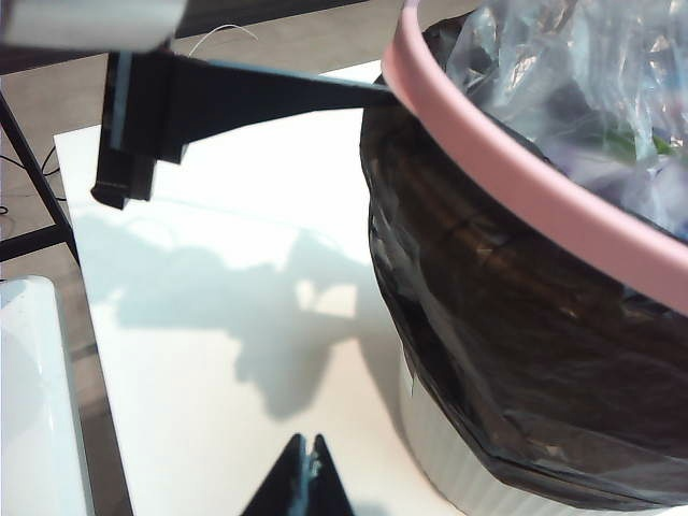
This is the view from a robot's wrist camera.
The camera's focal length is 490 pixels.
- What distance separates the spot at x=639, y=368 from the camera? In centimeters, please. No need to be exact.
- 13 centimeters
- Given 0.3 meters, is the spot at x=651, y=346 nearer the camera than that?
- yep
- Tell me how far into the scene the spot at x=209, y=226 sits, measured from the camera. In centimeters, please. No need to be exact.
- 53 centimeters
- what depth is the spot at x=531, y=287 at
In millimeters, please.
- 137 millimeters
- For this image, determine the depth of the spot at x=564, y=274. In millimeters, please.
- 134 millimeters
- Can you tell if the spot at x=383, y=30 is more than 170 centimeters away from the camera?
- yep
